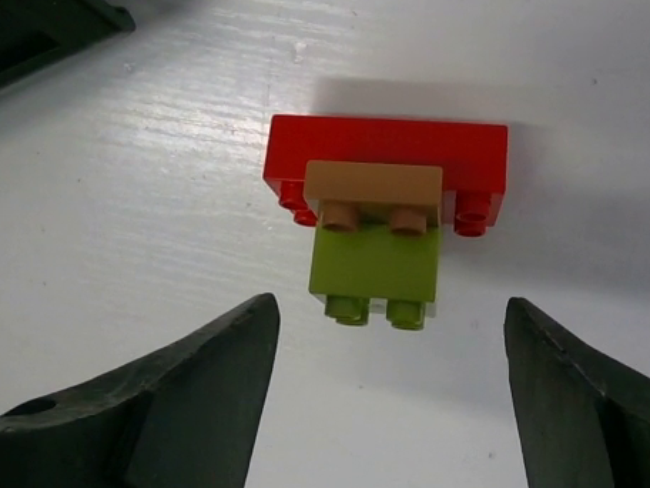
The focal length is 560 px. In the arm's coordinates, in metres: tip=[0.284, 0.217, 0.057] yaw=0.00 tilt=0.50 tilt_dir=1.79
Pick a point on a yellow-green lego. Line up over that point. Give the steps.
Yellow-green lego: pixel (371, 266)
Going straight down, the gripper lands at: (388, 310)
Gap right in the picture ≈ -0.004 m
Gap up in the picture ≈ 0.015 m
Picture right, in the arm's axes = (cos(yaw), sin(yaw)) = (cos(0.00), sin(0.00)) = (1.000, 0.000)
Picture up, in the arm's axes = (-sin(yaw), cos(yaw)) = (0.000, 1.000)
Move = gap right × picture right + gap up × picture up = -0.004 × (1.000, 0.000) + 0.015 × (0.000, 1.000) = (-0.004, 0.015) m
New position = tip + move = (0.284, 0.217) + (-0.004, 0.015) = (0.280, 0.232) m
Length of the move = √((-0.004)² + 0.015²) = 0.016 m
Lined up before the move (within 0.02 m)? 0.016 < 0.02, so yes
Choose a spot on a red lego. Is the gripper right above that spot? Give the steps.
Red lego: pixel (469, 151)
Going straight down, the gripper lands at: (388, 310)
Gap right in the picture ≈ 0.019 m
Gap up in the picture ≈ 0.040 m
Picture right, in the arm's axes = (cos(yaw), sin(yaw)) = (cos(0.00), sin(0.00)) = (1.000, 0.000)
Picture up, in the arm's axes = (-sin(yaw), cos(yaw)) = (0.000, 1.000)
Move = gap right × picture right + gap up × picture up = 0.019 × (1.000, 0.000) + 0.040 × (0.000, 1.000) = (0.019, 0.040) m
New position = tip + move = (0.284, 0.217) + (0.019, 0.040) = (0.303, 0.257) m
Length of the move = √(0.019² + 0.040²) = 0.044 m
Lined up (within 0.02 m)? 0.044 ≥ 0.02, so no
